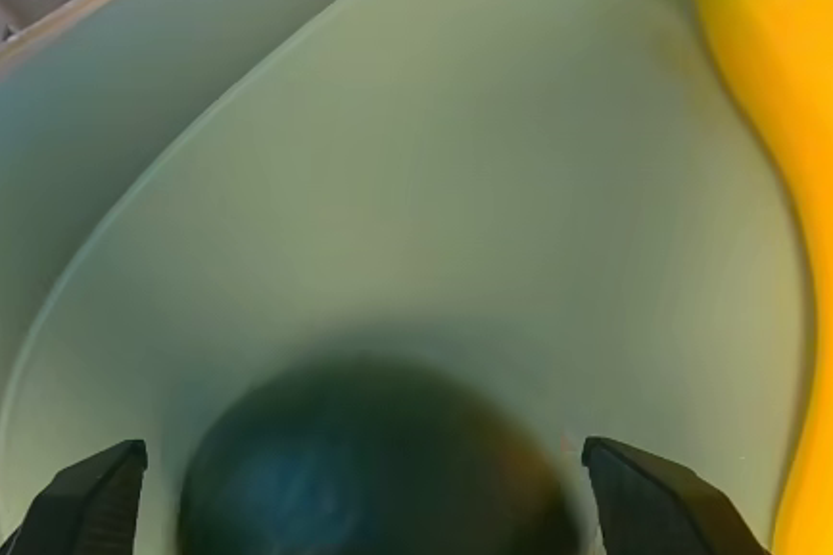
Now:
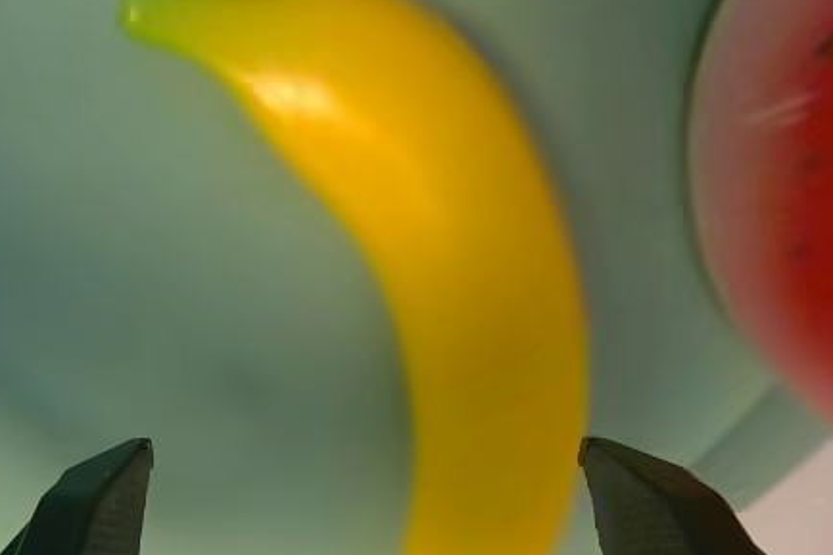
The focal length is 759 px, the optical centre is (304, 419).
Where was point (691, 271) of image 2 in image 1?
out of view
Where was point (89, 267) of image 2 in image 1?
[516, 189]
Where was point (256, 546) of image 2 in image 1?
hidden
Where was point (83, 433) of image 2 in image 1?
[488, 365]
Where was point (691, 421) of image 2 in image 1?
out of view
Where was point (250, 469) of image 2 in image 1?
[638, 410]
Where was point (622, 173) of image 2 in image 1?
out of view
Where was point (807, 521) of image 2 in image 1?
out of view
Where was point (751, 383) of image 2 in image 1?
out of view
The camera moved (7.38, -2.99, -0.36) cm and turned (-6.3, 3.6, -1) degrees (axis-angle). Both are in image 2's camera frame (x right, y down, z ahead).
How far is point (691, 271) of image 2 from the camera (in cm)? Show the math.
In image 1: out of view, so can't triangulate
Depth ≈ 17.7 cm
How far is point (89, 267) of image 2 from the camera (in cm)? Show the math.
In image 1: (516, 189)
Lens distortion: small
With the camera's turn undone = (516, 189) rotated by (6.3, -3.6, 1) degrees = (478, 102)
Parallax in x = 478 - 89 = 389 px
Pixels from centre = 478 - 304 = 174 px
Depth = (focal length × move right - pixels from centre × move ahead) / parallax = (759 × 7.38 - 174 × (-0.36)) / 389 = (5601.42 - (-62.64)) / 389 = 5664.06 / 389 = 14.6 cm
